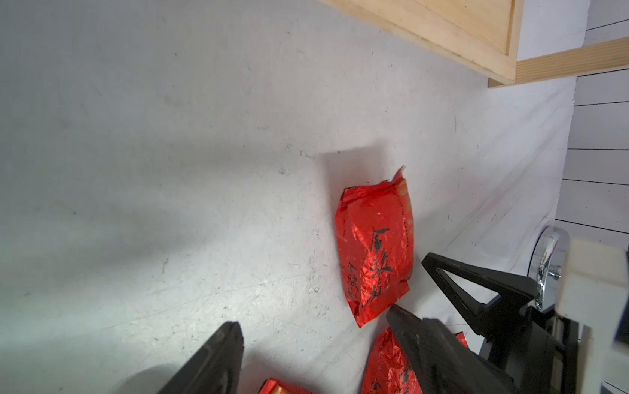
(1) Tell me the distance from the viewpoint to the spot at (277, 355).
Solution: That's 6.4 inches.
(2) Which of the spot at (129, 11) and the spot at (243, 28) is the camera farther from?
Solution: It's the spot at (243, 28).
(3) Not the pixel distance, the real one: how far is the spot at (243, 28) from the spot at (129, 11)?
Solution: roughly 1.7 inches
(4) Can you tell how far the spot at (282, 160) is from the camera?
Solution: Looks like 5.6 inches.
